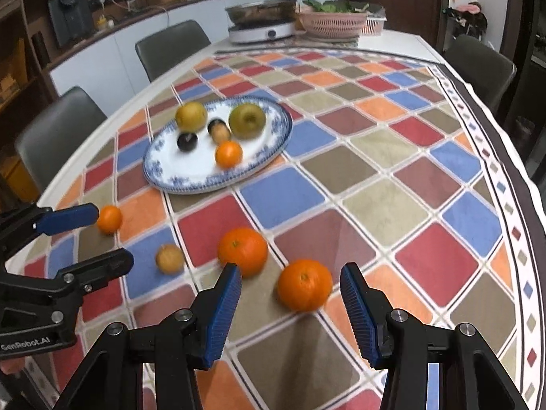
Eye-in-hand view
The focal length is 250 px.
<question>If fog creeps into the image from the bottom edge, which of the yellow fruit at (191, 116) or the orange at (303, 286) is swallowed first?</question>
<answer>The orange.</answer>
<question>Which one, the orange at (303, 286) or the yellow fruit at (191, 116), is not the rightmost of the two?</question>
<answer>The yellow fruit.</answer>
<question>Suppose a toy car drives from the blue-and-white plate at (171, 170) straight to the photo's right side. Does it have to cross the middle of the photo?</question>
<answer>Yes.</answer>
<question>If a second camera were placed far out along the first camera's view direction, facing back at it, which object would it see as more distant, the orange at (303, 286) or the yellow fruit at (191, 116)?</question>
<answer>The orange.</answer>
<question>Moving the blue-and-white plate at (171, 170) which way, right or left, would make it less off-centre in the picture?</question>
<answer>Right.</answer>
